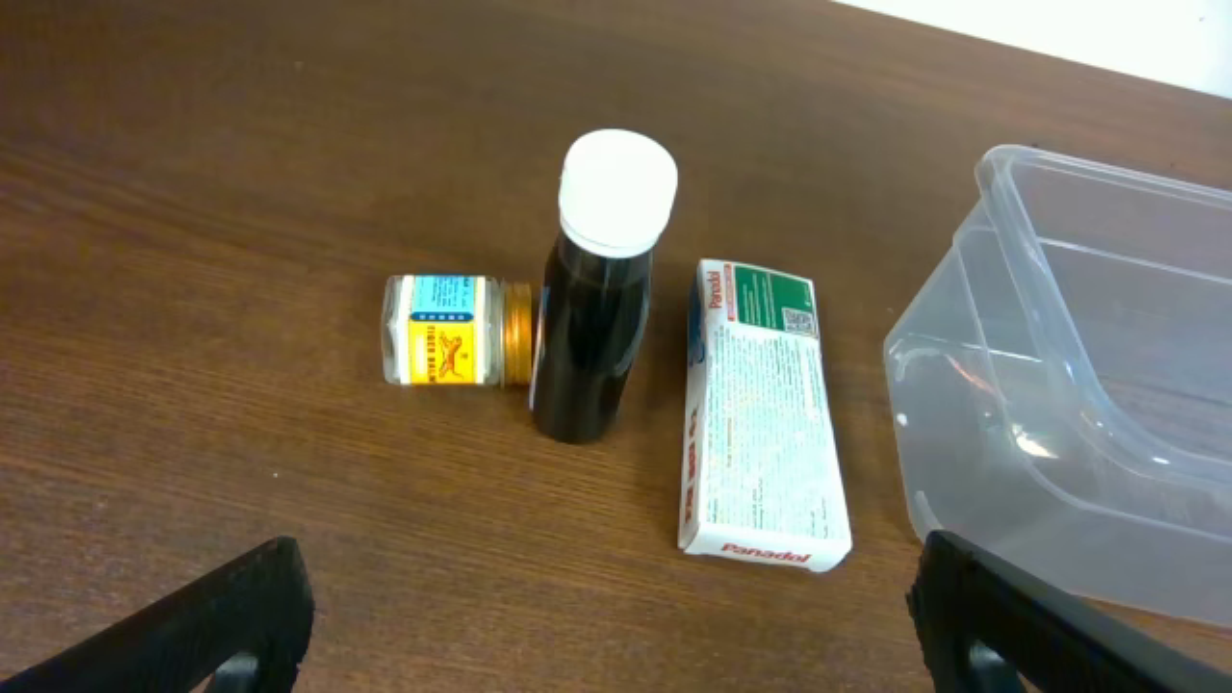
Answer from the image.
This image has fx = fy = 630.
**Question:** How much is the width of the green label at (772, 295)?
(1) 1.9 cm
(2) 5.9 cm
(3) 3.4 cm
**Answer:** (3)

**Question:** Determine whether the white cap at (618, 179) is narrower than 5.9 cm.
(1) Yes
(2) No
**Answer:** (1)

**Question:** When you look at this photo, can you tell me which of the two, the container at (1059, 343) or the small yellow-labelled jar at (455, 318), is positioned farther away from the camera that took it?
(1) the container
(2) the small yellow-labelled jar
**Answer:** (2)

